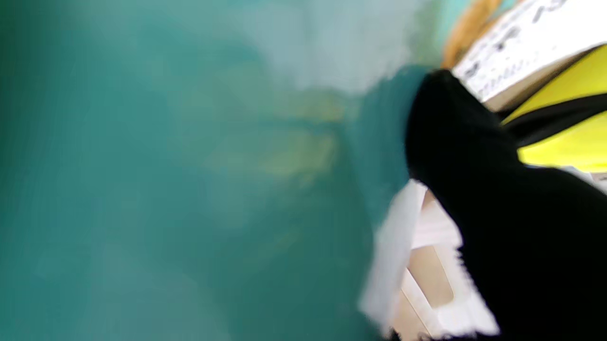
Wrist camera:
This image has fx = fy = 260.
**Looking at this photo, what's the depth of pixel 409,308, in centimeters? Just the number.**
54.1

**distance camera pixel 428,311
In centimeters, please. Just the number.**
54.0

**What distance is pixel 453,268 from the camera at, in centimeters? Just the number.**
57.3

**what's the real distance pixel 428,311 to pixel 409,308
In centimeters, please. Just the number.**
4.0

